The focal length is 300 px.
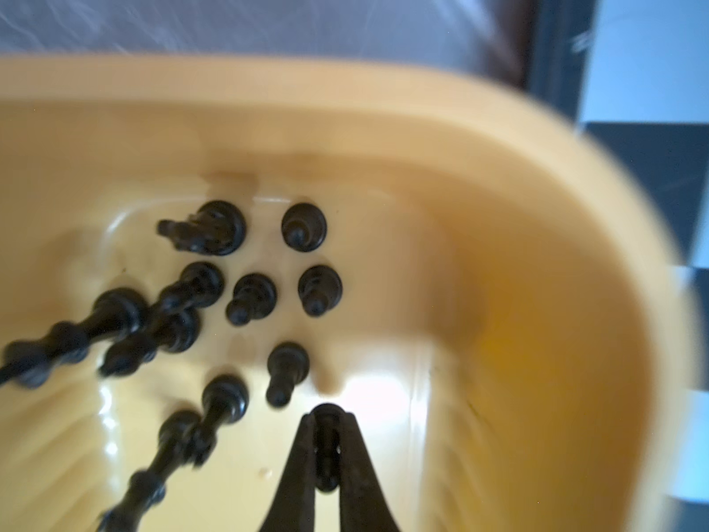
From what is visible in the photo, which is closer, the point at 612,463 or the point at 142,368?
the point at 612,463

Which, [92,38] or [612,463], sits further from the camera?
[92,38]

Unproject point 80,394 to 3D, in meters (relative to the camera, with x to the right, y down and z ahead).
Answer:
(-0.106, 0.046, 0.107)

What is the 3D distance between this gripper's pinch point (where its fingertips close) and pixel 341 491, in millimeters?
27

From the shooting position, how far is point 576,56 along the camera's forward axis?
0.267ft

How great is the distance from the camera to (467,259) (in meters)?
0.098

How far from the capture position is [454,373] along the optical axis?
0.110m

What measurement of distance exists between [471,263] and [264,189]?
7.1 centimetres

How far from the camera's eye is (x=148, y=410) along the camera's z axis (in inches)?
4.61

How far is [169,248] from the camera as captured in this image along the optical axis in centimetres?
10.5

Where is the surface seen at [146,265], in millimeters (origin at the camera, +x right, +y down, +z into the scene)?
(-78, 0, 106)

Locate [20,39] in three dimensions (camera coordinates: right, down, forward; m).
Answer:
(-0.118, -0.075, 0.093)

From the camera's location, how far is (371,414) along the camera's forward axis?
0.120m

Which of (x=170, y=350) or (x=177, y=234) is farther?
(x=170, y=350)

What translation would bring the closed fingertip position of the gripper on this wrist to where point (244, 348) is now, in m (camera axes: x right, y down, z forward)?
(-0.034, -0.019, 0.018)

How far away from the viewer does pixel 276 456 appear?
4.81 inches

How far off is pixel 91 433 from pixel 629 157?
203mm

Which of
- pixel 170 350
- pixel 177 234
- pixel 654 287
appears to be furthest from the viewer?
pixel 170 350

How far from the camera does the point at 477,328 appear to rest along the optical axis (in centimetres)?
10.0

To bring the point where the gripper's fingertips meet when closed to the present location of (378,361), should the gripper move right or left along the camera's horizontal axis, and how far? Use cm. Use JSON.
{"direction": "right", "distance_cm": 1.8}

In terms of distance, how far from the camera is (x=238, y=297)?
9.9cm

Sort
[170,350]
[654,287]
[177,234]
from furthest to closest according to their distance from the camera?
1. [170,350]
2. [177,234]
3. [654,287]

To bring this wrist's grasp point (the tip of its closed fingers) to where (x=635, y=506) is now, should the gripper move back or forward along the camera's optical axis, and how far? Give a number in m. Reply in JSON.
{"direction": "back", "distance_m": 0.042}

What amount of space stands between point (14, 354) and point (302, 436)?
78 mm

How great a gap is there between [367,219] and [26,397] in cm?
12.6

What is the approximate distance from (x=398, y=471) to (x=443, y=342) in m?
0.056

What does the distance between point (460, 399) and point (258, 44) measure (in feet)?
0.435
